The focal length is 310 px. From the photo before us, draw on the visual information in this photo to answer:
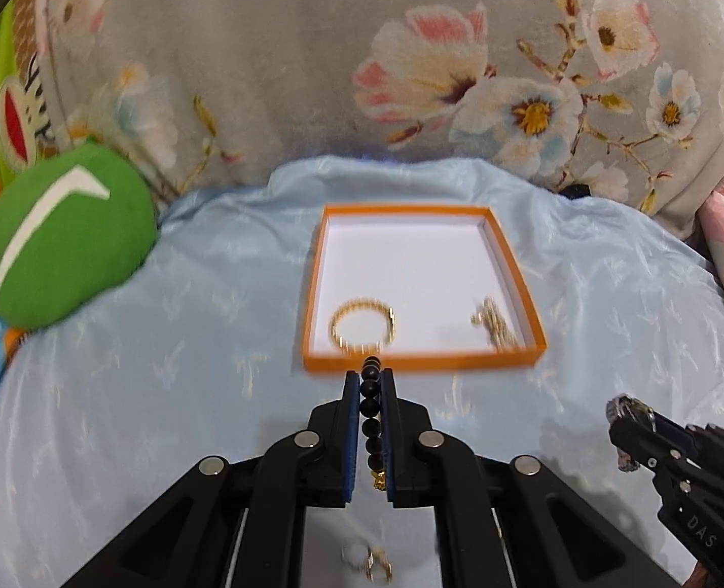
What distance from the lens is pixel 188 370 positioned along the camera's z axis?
0.817 feet

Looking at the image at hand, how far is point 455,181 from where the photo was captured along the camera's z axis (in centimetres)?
40.1

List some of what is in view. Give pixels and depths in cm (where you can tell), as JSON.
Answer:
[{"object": "floral blanket", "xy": [420, 70], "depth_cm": 32.0}, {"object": "orange box", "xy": [422, 362], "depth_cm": 23.8}, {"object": "gold bracelet", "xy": [364, 324]}, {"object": "blue palm-print bedspread", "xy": [166, 374], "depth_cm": 24.3}, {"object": "green cushion", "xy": [65, 243]}]

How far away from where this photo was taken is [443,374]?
0.811ft

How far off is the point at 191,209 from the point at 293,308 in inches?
12.02

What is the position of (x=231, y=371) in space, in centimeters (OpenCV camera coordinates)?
(-11.5, 6.7, 25.1)

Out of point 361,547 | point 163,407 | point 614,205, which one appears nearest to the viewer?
point 361,547

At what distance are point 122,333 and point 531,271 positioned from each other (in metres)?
0.486

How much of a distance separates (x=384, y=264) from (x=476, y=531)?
0.310 metres

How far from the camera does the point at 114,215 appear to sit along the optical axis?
1.125ft

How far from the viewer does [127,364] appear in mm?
247

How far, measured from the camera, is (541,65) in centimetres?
28.4

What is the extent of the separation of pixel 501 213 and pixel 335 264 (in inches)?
9.20

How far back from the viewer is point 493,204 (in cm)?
39.1

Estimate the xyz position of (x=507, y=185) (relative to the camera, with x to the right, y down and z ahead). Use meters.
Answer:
(0.207, -0.156, 0.393)

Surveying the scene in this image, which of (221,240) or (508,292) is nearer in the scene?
(508,292)

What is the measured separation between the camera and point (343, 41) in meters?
0.290

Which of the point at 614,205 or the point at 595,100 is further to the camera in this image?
the point at 614,205
